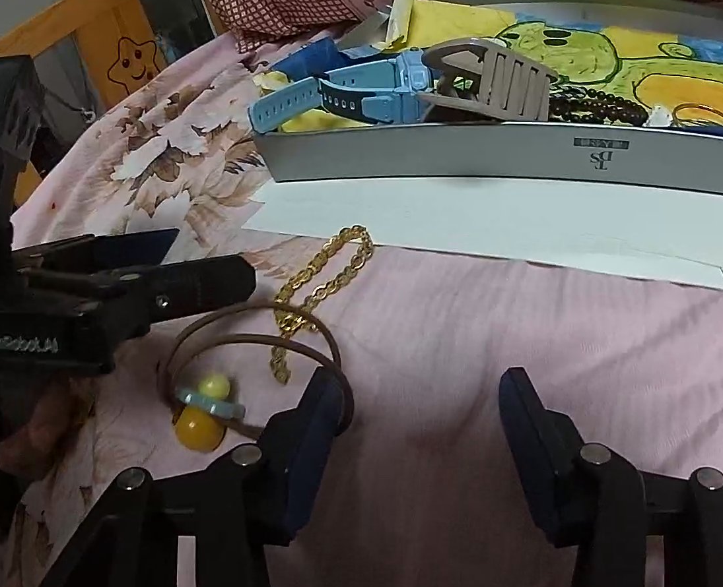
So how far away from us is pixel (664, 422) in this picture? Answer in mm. Approx. 89 millimeters
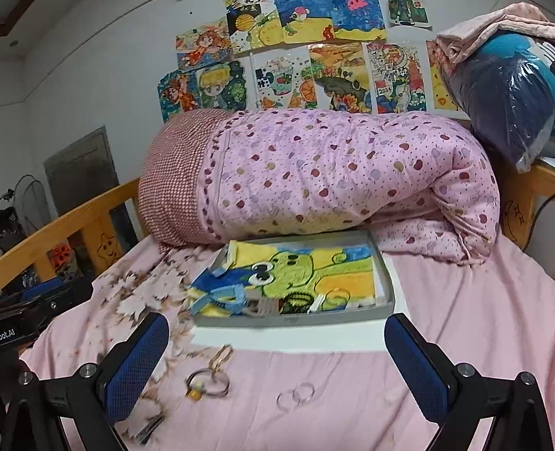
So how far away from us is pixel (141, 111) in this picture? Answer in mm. Approx. 1253 millimeters
